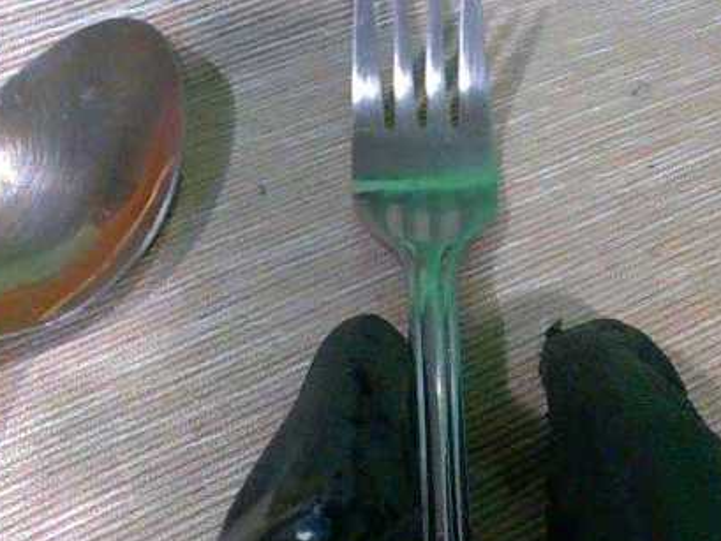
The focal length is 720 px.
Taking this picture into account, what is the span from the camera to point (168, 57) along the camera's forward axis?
12.9 cm

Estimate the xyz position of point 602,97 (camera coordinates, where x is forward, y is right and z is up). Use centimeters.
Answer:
(12.9, 4.5, 3.2)

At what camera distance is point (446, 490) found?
3.45 inches

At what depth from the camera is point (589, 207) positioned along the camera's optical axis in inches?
4.59

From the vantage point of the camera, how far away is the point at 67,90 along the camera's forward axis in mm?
124

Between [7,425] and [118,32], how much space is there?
0.070 metres

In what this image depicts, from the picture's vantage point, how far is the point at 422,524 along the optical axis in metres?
0.083

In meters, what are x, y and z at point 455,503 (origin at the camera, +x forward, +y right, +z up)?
(0.087, 0.012, -0.029)

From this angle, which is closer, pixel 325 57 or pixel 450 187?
pixel 450 187

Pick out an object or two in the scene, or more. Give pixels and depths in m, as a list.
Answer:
- steel fork [427, 148]: 0.115 m

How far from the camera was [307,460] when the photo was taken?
0.222 ft

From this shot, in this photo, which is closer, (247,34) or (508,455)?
(508,455)

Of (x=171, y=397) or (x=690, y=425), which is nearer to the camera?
(x=690, y=425)

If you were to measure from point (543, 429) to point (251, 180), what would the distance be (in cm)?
6.3

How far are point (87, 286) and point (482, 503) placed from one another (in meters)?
0.065

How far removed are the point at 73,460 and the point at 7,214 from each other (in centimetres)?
3.9

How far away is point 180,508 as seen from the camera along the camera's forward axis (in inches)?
3.80

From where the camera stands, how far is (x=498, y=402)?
0.325 feet
